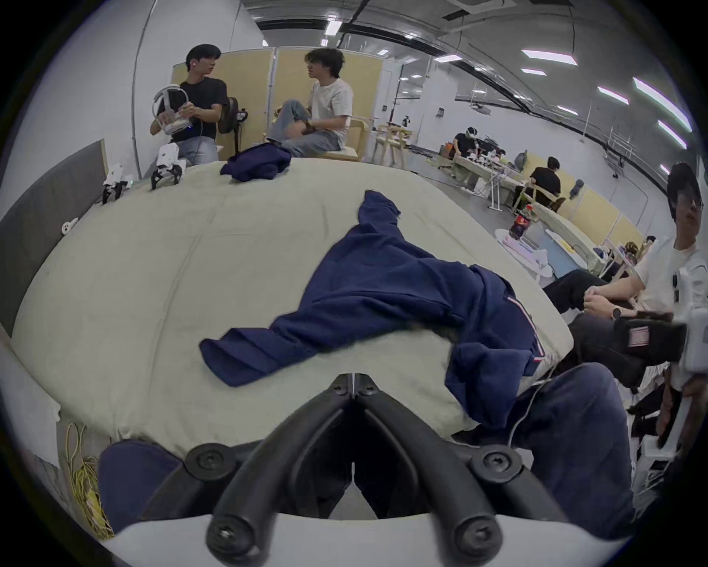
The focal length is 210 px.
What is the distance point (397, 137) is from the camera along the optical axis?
9.193ft

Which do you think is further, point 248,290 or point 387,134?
point 387,134

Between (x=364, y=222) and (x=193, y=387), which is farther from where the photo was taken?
(x=364, y=222)

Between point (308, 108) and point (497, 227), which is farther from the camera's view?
point (497, 227)

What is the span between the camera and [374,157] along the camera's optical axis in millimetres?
3250

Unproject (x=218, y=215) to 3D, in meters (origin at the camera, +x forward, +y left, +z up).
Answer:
(0.439, 0.339, 0.173)

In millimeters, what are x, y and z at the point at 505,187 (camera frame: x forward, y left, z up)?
(2833, -2692, 1721)

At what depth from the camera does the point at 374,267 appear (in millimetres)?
361

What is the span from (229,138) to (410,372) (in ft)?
7.057

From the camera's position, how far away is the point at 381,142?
2852 millimetres

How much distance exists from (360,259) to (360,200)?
0.305 metres

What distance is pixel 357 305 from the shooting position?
0.251m

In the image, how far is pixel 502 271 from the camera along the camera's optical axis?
46.1 centimetres

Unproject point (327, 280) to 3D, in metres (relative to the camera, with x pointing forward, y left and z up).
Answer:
(0.325, 0.042, 0.006)

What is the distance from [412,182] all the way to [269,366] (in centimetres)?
97.4

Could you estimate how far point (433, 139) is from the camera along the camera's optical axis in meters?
6.055

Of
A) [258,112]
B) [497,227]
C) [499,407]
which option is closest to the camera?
[499,407]

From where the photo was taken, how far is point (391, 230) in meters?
0.446

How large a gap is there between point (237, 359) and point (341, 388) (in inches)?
6.71

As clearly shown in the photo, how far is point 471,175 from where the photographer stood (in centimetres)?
331.5

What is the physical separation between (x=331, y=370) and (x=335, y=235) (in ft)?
0.954

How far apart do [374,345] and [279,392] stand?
13.1 centimetres

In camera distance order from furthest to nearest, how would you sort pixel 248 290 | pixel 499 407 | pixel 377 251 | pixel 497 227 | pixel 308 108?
pixel 497 227, pixel 308 108, pixel 377 251, pixel 248 290, pixel 499 407
